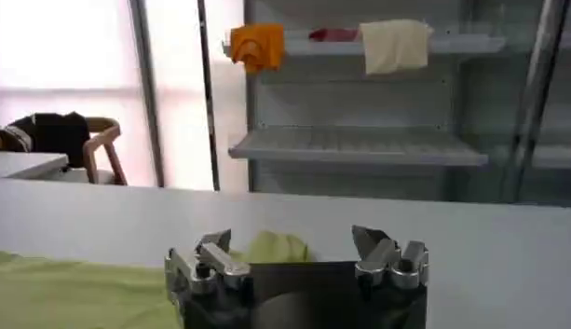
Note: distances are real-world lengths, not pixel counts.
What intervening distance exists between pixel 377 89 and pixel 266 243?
3.699 feet

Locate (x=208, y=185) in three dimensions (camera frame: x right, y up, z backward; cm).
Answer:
(-47.8, -13.3, -190.5)

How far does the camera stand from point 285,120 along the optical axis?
147.1 centimetres

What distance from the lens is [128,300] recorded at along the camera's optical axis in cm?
32.2

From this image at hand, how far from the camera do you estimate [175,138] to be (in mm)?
1866

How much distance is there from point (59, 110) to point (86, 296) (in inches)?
83.90

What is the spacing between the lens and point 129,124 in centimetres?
191.5

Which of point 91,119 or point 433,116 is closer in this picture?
point 433,116

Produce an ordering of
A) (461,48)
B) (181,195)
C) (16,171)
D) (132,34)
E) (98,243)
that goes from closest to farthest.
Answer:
(98,243) < (181,195) < (16,171) < (461,48) < (132,34)

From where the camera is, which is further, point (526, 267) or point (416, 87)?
point (416, 87)

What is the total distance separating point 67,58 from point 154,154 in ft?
2.532

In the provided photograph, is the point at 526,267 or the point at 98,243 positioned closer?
the point at 526,267

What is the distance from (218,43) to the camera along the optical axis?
161.4cm

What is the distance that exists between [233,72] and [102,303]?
1.372 meters

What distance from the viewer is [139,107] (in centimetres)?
186.7

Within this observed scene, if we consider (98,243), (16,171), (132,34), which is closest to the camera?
(98,243)

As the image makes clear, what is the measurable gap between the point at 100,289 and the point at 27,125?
1.734 m

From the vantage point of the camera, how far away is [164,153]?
191.1 cm

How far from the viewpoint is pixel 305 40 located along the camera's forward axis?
1148 millimetres

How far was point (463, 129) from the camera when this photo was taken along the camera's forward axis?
1.286 metres

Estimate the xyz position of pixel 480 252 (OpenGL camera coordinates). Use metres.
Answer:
(0.253, -0.114, -0.394)

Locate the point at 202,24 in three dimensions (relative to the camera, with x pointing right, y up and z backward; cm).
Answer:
(-25.7, 43.1, -96.0)

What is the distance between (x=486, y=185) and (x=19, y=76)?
8.983 ft
